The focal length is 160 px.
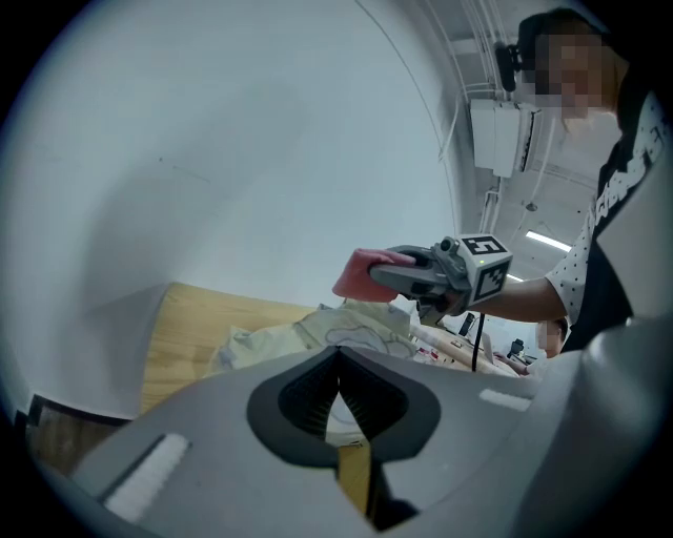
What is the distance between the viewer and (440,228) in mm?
1450

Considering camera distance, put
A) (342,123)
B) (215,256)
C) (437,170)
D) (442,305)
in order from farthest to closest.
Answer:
(437,170) → (342,123) → (215,256) → (442,305)

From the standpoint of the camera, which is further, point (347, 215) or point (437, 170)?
point (437, 170)

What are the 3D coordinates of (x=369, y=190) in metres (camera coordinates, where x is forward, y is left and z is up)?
(0.619, -0.141, 0.324)

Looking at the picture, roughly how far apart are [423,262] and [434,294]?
53 mm

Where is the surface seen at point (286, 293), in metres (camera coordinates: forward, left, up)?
(0.518, 0.166, -0.087)

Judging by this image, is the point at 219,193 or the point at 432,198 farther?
the point at 432,198

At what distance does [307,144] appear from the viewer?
0.39 metres

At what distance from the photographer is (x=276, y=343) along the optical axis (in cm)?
16.6

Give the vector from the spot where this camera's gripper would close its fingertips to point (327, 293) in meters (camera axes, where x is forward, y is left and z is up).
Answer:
(0.540, 0.042, -0.054)

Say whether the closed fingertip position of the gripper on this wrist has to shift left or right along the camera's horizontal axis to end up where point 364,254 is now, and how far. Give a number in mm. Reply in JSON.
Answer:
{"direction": "right", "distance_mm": 27}

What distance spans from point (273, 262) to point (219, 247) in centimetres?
15.8

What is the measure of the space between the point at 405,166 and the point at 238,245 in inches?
34.51

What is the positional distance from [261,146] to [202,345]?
44.6 cm

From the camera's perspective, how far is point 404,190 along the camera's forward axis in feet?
2.60

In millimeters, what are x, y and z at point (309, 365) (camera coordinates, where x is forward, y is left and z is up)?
(82, 15, -56)

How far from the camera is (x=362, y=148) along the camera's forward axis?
0.52 m

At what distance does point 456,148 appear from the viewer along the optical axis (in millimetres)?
1311

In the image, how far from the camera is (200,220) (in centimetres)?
29.1

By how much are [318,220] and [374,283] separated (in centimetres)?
35.8

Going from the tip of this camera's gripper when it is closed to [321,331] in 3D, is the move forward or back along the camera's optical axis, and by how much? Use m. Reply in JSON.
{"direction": "forward", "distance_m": 0.127}

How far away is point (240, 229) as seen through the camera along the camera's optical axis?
362 mm

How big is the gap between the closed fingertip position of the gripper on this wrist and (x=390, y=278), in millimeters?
113

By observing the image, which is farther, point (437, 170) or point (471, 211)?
point (471, 211)

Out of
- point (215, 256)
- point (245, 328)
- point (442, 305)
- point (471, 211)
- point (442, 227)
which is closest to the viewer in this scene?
point (442, 305)

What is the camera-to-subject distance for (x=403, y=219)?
872 mm

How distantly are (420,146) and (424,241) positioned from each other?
0.73 meters
